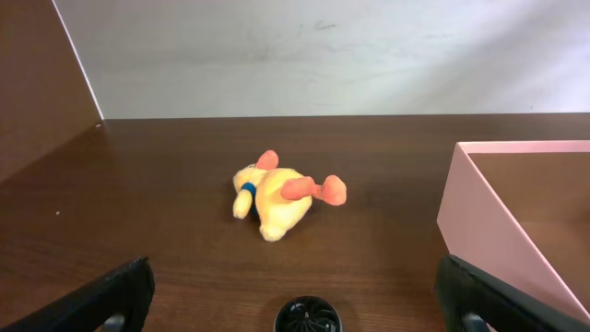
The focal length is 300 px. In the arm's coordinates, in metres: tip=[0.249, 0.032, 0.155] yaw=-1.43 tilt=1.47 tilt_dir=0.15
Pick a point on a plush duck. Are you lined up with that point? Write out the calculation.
Plush duck: pixel (275, 190)
Where the gripper would land if it went straight down: below the picture
Gap right in the picture ≈ -0.030 m
Gap up in the picture ≈ 0.194 m
Picture right, in the arm's axes = (cos(yaw), sin(yaw)) = (cos(-1.43), sin(-1.43)) = (0.140, -0.990)
Picture up, in the arm's axes = (-sin(yaw), cos(yaw)) = (0.990, 0.140)
Move = gap right * picture right + gap up * picture up = -0.030 * (0.140, -0.990) + 0.194 * (0.990, 0.140) = (0.188, 0.057) m
New position = tip + move = (0.249, 0.032) + (0.188, 0.057) = (0.437, 0.089) m
Distance to move = sqrt(0.188^2 + 0.057^2) = 0.196 m
Lined up (within 0.02 m)? 0.196 >= 0.02, so no
